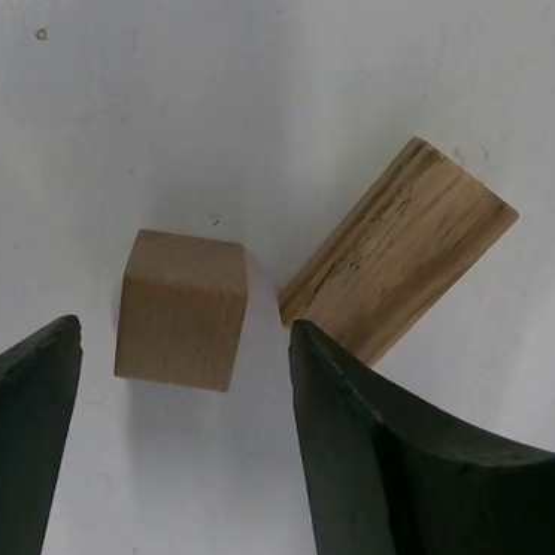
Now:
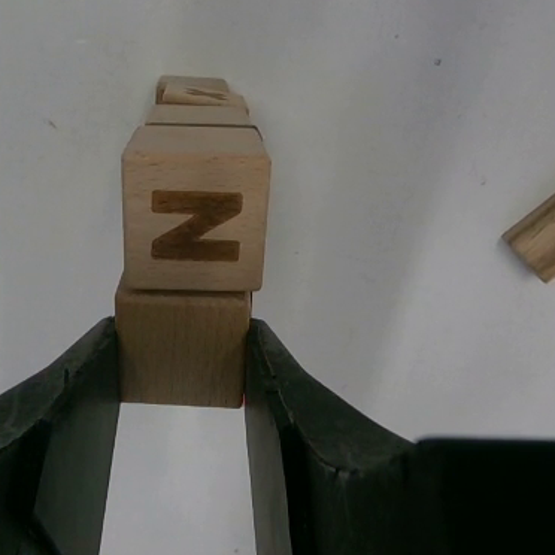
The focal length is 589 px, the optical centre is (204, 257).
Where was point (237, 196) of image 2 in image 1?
moved
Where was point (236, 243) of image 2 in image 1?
moved
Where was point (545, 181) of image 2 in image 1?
[321, 198]
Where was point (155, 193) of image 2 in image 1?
moved
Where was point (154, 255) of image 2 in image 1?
moved
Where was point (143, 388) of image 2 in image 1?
moved
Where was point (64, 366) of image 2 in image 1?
on the gripper
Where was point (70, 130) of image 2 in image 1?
out of view
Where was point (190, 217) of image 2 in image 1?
moved
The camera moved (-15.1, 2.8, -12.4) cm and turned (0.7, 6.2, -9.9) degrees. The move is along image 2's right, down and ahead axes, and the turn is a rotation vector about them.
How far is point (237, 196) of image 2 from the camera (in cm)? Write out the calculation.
Same point in image 1: it moved, so can't triangulate
Depth ≈ 11.9 cm
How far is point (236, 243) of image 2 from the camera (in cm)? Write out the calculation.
Same point in image 1: it moved, so can't triangulate
Depth ≈ 12.3 cm
